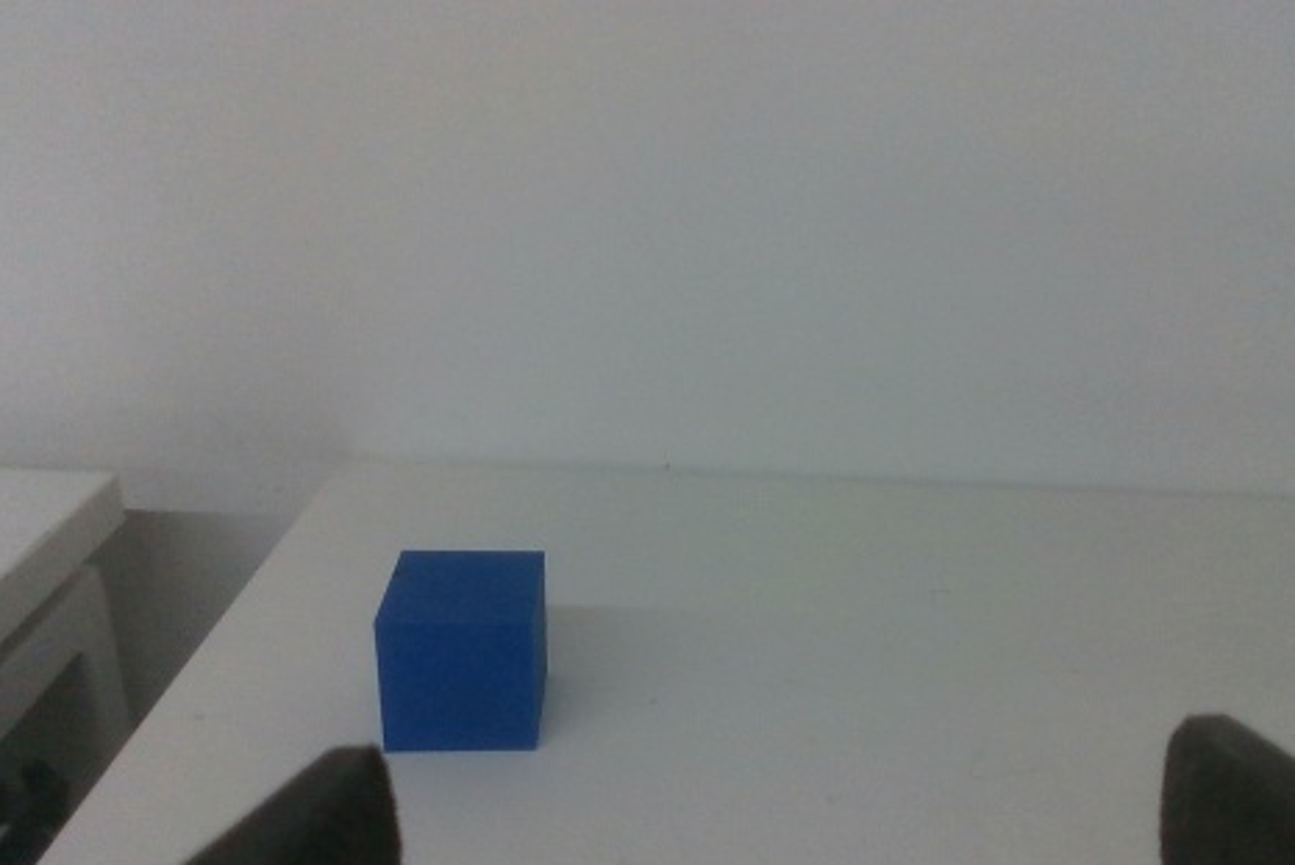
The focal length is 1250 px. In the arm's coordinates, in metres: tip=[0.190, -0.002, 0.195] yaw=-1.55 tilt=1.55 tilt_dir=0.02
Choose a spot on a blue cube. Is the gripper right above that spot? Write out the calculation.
Blue cube: at (462, 610)
Spot straight below the gripper: below the image
Offset right in the image ≈ -0.095 m
Offset up in the image ≈ 0.277 m
Image right, in the arm's axes = (cos(yaw), sin(yaw)) = (cos(-1.55), sin(-1.55)) = (0.021, -1.000)
Image up, in the arm's axes = (-sin(yaw), cos(yaw)) = (1.000, 0.021)
Move = offset right × image right + offset up × image up = -0.095 × (0.021, -1.000) + 0.277 × (1.000, 0.021) = (0.275, 0.101) m
Target = tip + move = (0.190, -0.002) + (0.275, 0.101) = (0.465, 0.099) m
Length of the move = √(0.275² + 0.101²) = 0.293 m
Lined up (within 0.02 m)? 0.293 ≥ 0.02, so no
